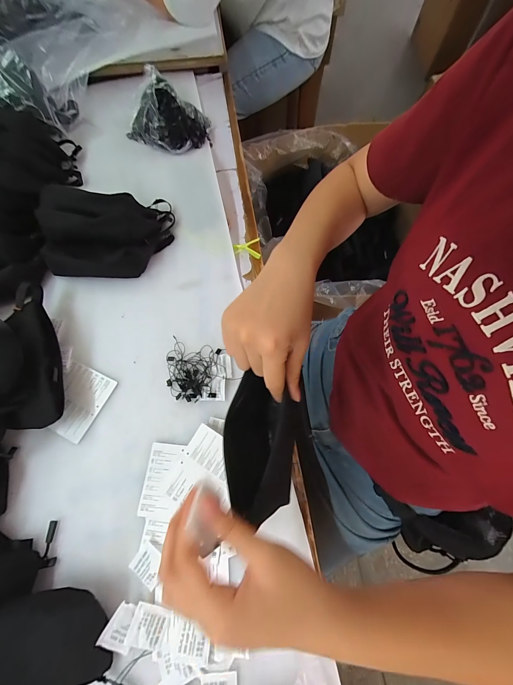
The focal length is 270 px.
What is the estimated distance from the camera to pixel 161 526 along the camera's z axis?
1.152ft

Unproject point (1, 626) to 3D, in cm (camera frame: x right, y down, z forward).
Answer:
(-26.6, 29.6, 28.2)

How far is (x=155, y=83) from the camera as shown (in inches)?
21.62

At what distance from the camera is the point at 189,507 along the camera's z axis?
20.1 centimetres

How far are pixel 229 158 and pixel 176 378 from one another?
1.680ft

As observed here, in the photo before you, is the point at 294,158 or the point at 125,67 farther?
the point at 294,158

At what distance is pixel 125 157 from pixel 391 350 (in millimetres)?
642

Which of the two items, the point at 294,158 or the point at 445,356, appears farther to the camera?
the point at 294,158

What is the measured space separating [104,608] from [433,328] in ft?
1.549

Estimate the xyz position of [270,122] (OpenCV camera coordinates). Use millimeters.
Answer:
(57, -900, 1109)

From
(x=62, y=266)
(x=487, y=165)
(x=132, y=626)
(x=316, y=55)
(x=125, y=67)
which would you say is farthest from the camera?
(x=316, y=55)

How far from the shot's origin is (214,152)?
60.2 centimetres

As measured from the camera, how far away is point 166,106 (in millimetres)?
534

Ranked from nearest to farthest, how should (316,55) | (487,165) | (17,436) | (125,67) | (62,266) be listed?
(487,165) < (17,436) < (62,266) < (125,67) < (316,55)

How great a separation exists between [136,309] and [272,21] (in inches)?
38.38

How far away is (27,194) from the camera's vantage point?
1.616 ft

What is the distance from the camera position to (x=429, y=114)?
0.231 meters

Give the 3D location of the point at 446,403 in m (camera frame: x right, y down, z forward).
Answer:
(0.161, 0.052, 0.230)

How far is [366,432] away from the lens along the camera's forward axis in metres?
0.323

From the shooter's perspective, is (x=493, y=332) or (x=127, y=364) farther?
(x=127, y=364)

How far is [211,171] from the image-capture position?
0.550 m

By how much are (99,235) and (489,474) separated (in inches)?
22.56

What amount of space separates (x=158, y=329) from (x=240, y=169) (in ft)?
1.236
